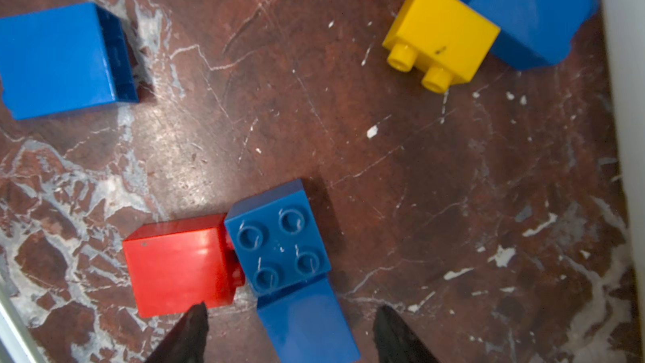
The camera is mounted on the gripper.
Q1. To slide the red lego near (183, 263) to the horizontal centre of the photo, which way should it move, left or right?
A1. Right

Q2. Scanning the photo from top to bottom, do you reach the blue lego near (57, 51) after the blue brick near (271, 226)?
A2. No

Q3. With a barrier placed midway between the blue lego near (57, 51) and the blue brick near (271, 226), which side of it in the image, right or left, would the arm reach to grab the blue lego near (57, 51)?
A3. Left

Q4. Splitting the picture with one vertical line so the red lego near (183, 263) and the blue lego near (57, 51) land on different sides, which side gets the red lego near (183, 263): left or right?
A4. Right

